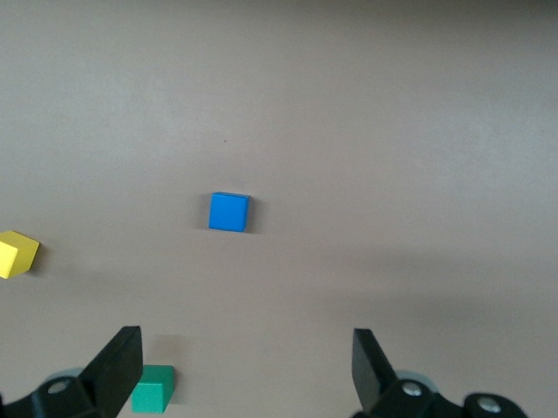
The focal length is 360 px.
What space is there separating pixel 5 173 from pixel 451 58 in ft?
2.29

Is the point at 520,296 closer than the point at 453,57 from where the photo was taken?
No

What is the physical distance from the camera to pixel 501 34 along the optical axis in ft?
1.72

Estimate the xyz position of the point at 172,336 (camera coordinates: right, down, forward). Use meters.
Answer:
(-0.170, 0.205, 0.571)

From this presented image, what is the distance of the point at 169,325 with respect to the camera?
0.57 m

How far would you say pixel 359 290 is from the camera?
563mm

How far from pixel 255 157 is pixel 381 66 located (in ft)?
0.75

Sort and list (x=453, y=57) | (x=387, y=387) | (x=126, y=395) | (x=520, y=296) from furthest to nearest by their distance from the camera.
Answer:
1. (x=520, y=296)
2. (x=453, y=57)
3. (x=126, y=395)
4. (x=387, y=387)

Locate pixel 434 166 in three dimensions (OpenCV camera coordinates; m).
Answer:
(0.235, -0.065, 0.543)

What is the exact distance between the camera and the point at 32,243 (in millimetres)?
543

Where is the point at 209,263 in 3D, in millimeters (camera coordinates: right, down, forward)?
(-109, 85, 558)

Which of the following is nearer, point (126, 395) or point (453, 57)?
point (126, 395)

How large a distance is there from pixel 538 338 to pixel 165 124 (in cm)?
67.4

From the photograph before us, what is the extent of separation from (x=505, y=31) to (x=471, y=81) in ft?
0.28

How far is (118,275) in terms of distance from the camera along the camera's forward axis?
22.06 inches

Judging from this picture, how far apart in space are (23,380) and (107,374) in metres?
0.63

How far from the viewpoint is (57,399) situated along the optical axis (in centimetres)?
10.0

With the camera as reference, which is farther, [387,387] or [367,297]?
[367,297]

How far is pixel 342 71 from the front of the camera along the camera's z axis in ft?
1.73

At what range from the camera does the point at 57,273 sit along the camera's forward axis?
0.56m

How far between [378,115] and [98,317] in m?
0.54

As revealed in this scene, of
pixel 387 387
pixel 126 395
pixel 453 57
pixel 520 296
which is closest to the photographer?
pixel 387 387

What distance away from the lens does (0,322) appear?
1.862 ft
